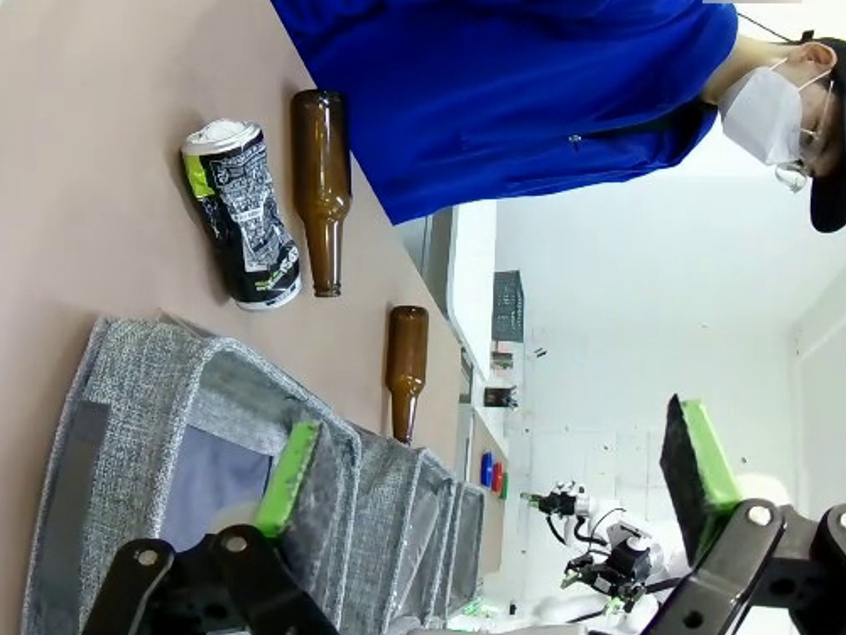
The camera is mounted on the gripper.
[request] The dark can at pixel (225, 156) less wide than 0.09 m? Return JSON.
[reply] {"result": true}
